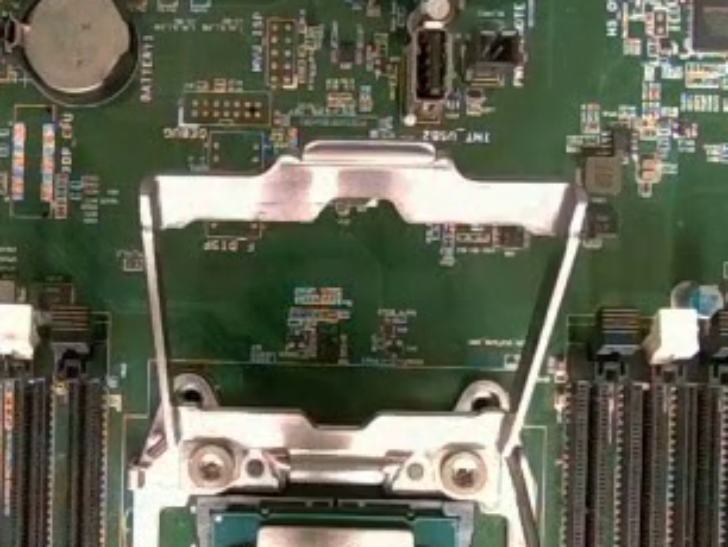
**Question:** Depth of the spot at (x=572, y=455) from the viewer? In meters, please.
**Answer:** ~0.182 meters.

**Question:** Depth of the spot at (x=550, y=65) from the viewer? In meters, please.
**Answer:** ~0.190 meters.

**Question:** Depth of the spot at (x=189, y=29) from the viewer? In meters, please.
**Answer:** ~0.184 meters.

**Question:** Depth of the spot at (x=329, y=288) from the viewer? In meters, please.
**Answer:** ~0.182 meters.

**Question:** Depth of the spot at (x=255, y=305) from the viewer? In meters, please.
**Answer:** ~0.181 meters.

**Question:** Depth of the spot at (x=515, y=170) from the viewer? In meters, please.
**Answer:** ~0.187 meters.

